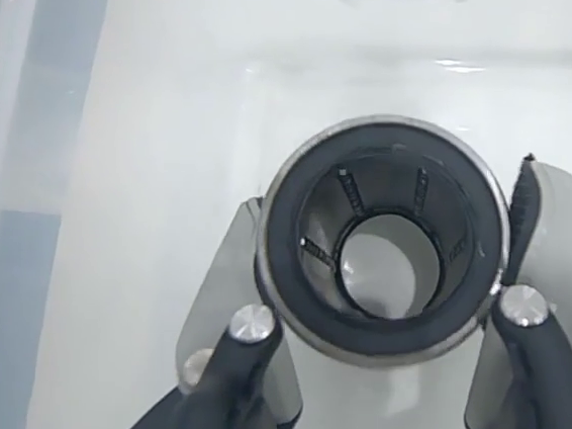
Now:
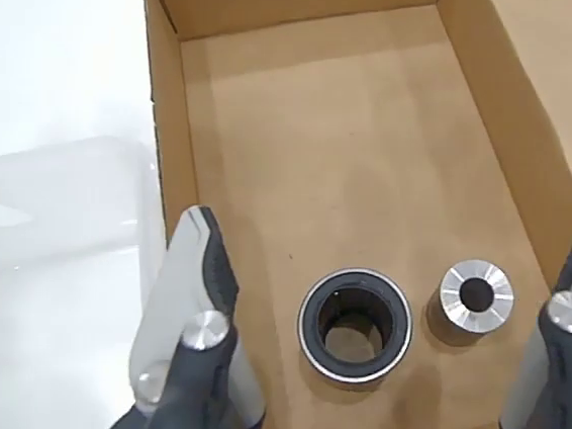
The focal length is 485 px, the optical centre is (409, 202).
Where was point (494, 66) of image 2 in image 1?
out of view
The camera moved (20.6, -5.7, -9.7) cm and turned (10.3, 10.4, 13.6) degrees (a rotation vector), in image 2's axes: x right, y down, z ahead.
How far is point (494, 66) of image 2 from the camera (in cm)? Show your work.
Same point in image 1: out of view, so can't triangulate
Depth by eye ≈ 32.6 cm
